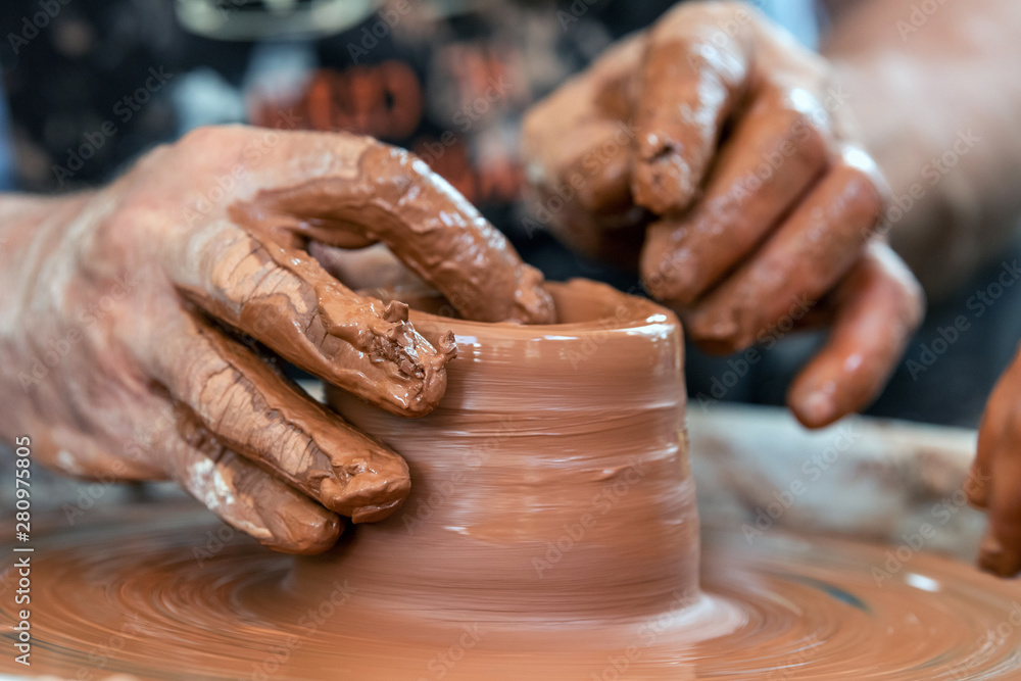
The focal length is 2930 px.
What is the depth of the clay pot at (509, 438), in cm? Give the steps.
Endpoints: (323, 559), (700, 559)
True size ≈ 12.6 cm
Size in pixels = 700 - 323 = 377 px
Depth = focal length × true size / size in pixels = 2930 × 12.6 / 377 = 97.9 cm
